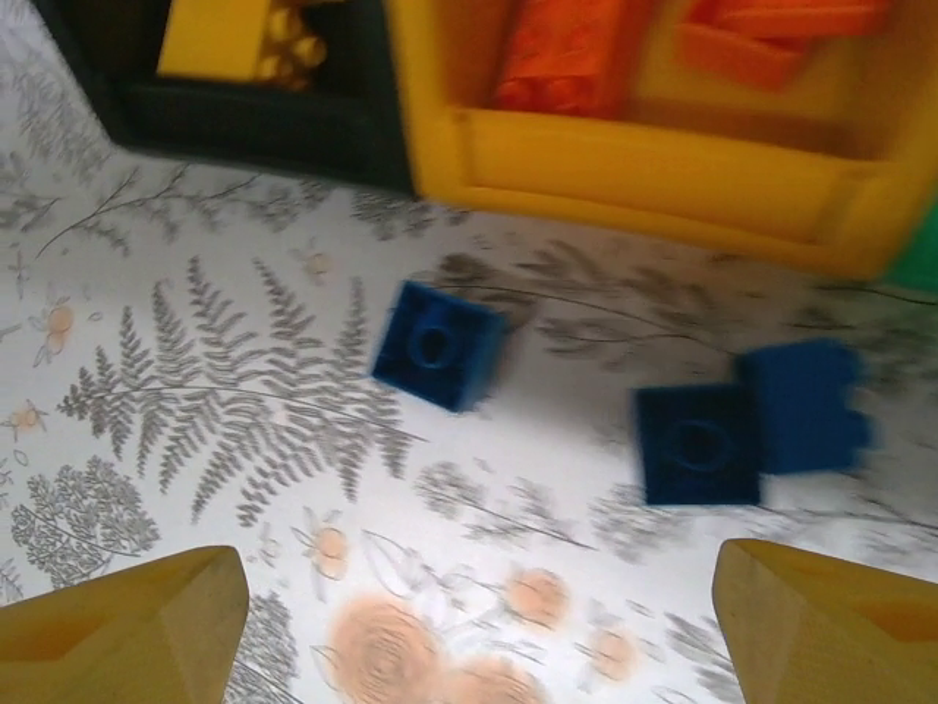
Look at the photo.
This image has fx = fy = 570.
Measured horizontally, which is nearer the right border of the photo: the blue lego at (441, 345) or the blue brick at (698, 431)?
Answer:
the blue brick
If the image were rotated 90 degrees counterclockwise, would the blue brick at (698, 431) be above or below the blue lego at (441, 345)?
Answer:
above
